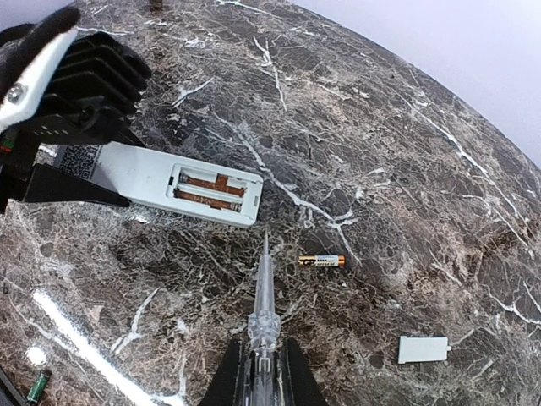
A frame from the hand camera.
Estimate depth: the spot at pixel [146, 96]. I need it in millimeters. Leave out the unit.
324

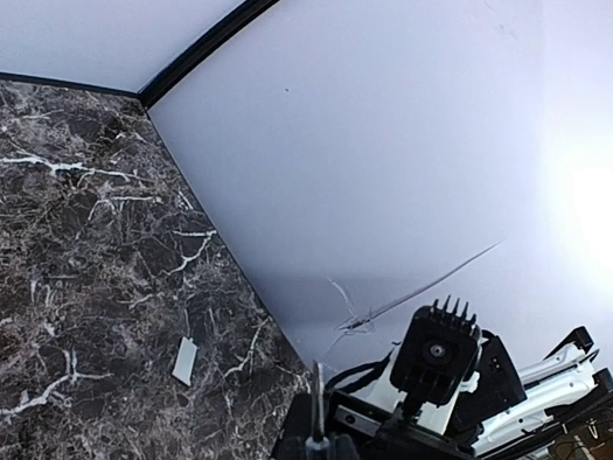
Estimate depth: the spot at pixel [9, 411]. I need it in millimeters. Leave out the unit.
234

